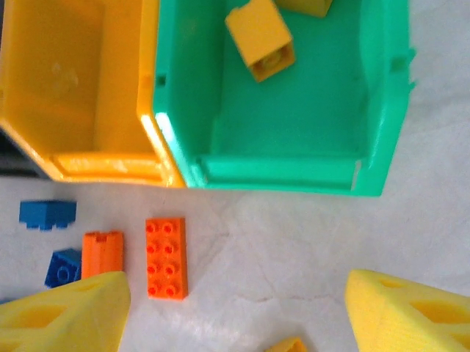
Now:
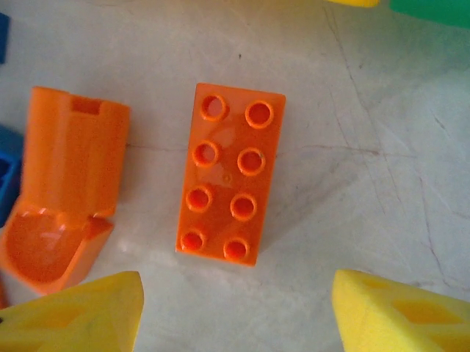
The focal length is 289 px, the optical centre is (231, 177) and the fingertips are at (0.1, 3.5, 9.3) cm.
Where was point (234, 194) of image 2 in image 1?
[164, 265]
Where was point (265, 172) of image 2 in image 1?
[175, 253]
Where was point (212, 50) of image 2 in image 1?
[153, 201]
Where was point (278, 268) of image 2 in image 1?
[199, 301]
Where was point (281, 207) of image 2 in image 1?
[194, 268]
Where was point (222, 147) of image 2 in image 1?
[157, 245]
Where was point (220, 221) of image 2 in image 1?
[161, 279]
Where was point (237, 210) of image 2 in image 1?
[167, 273]
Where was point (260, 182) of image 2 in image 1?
[174, 258]
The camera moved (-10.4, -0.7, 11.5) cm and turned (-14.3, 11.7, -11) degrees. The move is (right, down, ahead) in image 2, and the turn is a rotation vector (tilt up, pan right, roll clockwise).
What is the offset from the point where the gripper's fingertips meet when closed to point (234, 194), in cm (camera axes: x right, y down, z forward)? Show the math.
Match in image 1: (164, 265)
Lens distortion: small
Without the rotation = (164, 265) rotated by (14.3, -11.7, 11) degrees = (92, 174)
Shift in x = 92 - 234 = -142 px
Pixels from centre = 92 - 231 = -139 px
Depth = (focal length * move right - pixels from centre * move ahead) / shift = (289 * (-10.4) - (-139) * 11.5) / (-142) = (-3005.6 - (-1598.5)) / (-142) = -1407.1 / (-142) = 9.9 cm
Right of the camera = (x - centre x) * depth / focal length = (234 - 231) * 9.9 / 289 = 0.1 cm
Down from the camera = (y - centre y) * depth / focal length = (194 - 177) * 9.9 / 289 = 0.6 cm
Offset = (right, down, depth) - fingertips = (0.1, 0.6, 9.9) - (0.1, 3.5, 9.3) = (0.0, -2.9, 0.6) cm
Between the fingers? no
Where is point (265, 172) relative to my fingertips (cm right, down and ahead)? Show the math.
Match in image 1: (175, 253)
Lens distortion: small
Without the rotation = (175, 253) rotated by (14.3, -11.7, 11) degrees = (106, 164)
Shift in x = 106 - 265 = -159 px
Pixels from centre = 106 - 231 = -125 px
Depth = (focal length * move right - pixels from centre * move ahead) / shift = (289 * (-10.4) - (-125) * 11.5) / (-159) = (-3005.6 - (-1437.5)) / (-159) = -1568.1 / (-159) = 9.9 cm
Right of the camera = (x - centre x) * depth / focal length = (265 - 231) * 9.9 / 289 = 1.2 cm
Down from the camera = (y - centre y) * depth / focal length = (172 - 177) * 9.9 / 289 = -0.2 cm
Offset = (right, down, depth) - fingertips = (1.2, -0.2, 9.9) - (0.1, 3.5, 9.3) = (1.1, -3.7, 0.6) cm
Between the fingers? no
